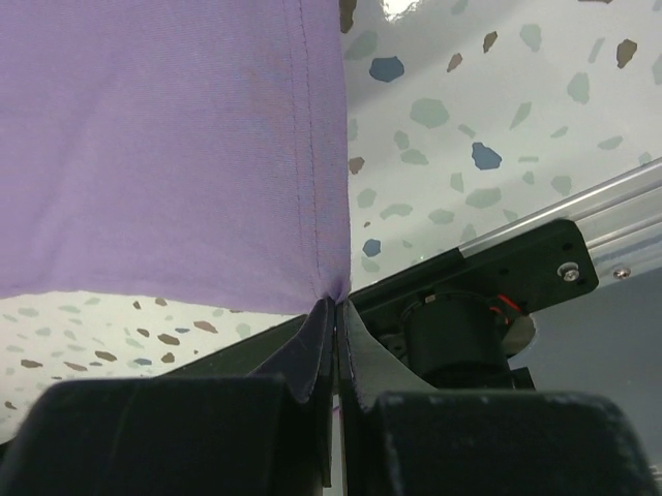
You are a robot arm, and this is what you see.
What's the depth to point x=624, y=303?
30.5 cm

Tell me which of point x=131, y=306 and point x=276, y=233 is more distant from the lens.
point x=131, y=306

What's the distance from my viewpoint to point x=187, y=185?
20.0 cm

which is nearer, point x=187, y=222 or point x=354, y=282
point x=187, y=222

Find the real distance, not the image one, between point x=131, y=306 and point x=624, y=303.
37.7 cm

Tell me how far into the scene point x=17, y=289 sits, measured from the camera.
27.0 cm

